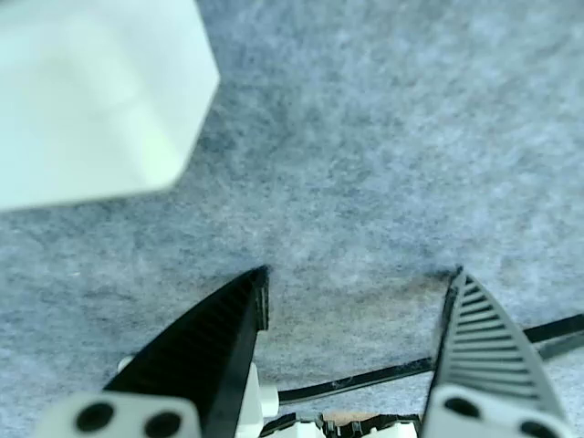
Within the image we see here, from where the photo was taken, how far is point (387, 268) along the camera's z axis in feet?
0.388

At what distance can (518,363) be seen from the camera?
0.272ft

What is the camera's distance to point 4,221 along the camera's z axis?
0.314 feet

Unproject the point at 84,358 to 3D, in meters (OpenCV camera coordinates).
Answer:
(-0.075, 0.050, 0.149)

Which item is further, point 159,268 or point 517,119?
point 159,268

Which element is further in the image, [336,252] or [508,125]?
[336,252]

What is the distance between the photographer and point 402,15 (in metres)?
0.067

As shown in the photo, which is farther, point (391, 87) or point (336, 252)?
point (336, 252)

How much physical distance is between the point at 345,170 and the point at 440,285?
2.27 inches

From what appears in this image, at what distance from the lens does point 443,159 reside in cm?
8.9

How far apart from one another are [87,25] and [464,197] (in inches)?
3.38

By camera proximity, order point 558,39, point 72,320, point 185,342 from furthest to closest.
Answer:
point 72,320, point 185,342, point 558,39

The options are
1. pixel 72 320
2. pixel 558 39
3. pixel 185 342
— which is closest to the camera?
pixel 558 39

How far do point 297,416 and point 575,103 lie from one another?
18.0 cm

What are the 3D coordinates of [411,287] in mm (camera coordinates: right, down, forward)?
(37, 21, 126)

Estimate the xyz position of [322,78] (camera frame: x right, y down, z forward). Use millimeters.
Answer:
(5, -25, 74)

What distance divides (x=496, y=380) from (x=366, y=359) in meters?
0.086

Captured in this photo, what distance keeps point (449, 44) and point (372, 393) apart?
0.528 feet

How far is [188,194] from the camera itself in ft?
0.305

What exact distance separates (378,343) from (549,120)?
0.097m

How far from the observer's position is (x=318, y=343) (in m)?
0.151

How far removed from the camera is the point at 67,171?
0.152 feet

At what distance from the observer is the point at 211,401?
0.081 meters
